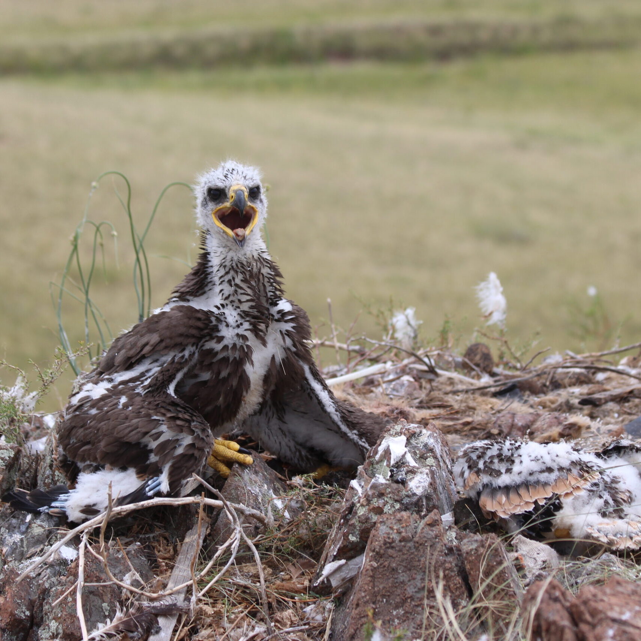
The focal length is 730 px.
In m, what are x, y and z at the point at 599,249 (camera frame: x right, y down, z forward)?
(5.87, -1.49, 15.30)

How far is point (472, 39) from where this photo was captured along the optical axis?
94.5 ft

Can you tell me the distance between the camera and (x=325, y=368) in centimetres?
483

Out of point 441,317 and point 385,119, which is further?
point 385,119

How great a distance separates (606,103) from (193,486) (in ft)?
89.0

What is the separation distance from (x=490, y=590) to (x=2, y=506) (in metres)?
1.92

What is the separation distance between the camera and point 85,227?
13.2m

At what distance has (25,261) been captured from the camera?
12.8 m

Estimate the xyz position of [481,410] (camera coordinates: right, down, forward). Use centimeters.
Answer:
(87, 49, 395)

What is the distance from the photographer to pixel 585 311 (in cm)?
772

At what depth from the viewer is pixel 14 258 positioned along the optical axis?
1288 cm

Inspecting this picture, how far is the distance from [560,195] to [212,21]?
62.3ft

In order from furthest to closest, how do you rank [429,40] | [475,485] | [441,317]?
[429,40]
[441,317]
[475,485]

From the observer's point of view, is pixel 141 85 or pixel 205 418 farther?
pixel 141 85

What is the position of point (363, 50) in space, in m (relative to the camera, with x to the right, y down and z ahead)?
(1.70, -10.74, 28.95)

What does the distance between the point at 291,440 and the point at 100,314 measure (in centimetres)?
141

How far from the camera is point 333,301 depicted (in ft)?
40.0

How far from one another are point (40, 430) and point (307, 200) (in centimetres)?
1391

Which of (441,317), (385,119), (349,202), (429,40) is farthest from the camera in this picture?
(429,40)

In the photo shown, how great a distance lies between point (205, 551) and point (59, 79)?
86.0 feet

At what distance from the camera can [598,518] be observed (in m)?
2.60

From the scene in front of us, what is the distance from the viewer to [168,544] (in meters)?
2.78

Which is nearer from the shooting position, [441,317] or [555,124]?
[441,317]
